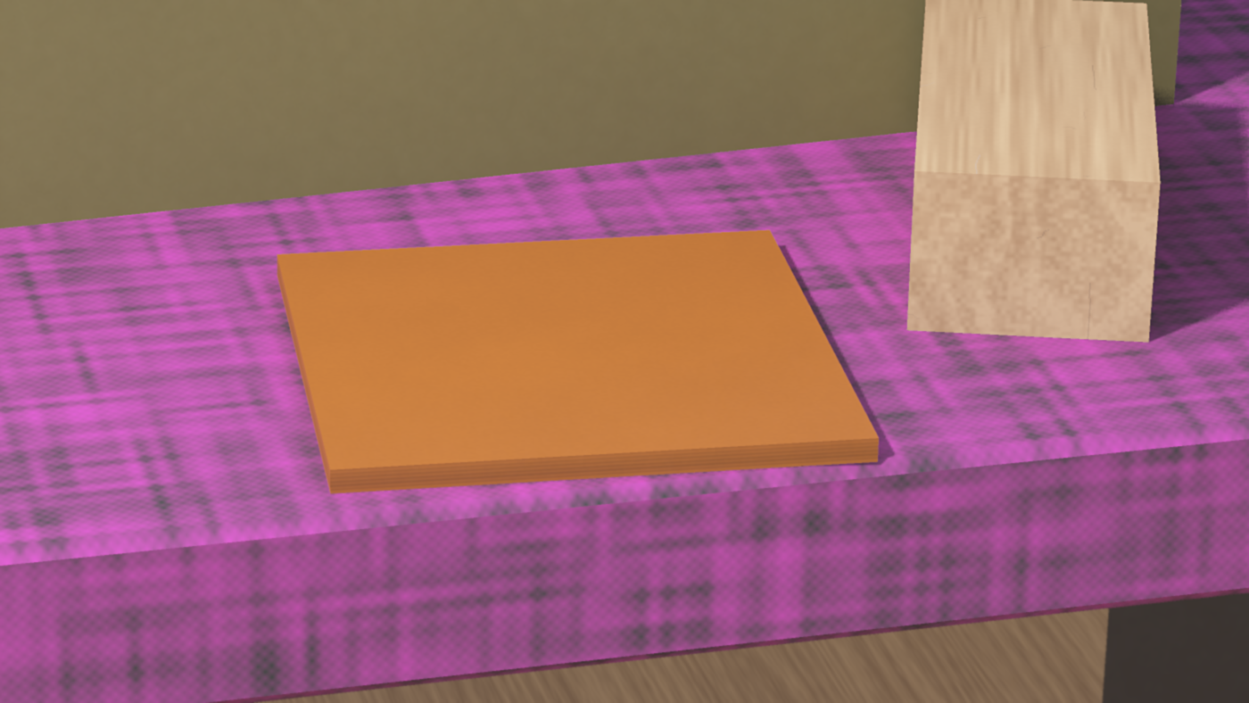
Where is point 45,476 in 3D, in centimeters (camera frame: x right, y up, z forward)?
(-8.6, -1.9, 64.0)

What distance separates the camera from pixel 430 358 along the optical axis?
2.206ft

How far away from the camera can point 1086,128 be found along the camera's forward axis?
0.702m

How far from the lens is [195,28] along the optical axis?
2.379ft

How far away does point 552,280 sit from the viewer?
2.301 feet

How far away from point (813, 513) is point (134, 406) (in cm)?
10.6

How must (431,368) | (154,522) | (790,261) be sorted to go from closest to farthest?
(154,522) < (431,368) < (790,261)

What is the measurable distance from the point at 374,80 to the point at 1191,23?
0.590 ft

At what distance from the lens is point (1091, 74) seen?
726mm

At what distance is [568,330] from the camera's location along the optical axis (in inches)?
26.89

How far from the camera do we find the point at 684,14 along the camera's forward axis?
0.753 metres

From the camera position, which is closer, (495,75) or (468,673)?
(468,673)

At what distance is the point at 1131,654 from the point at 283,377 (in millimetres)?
1156

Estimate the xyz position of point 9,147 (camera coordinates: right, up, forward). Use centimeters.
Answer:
(-10.3, 3.4, 72.3)

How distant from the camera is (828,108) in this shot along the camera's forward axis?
0.769 m

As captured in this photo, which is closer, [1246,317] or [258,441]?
[258,441]

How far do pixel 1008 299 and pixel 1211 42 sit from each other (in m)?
0.150

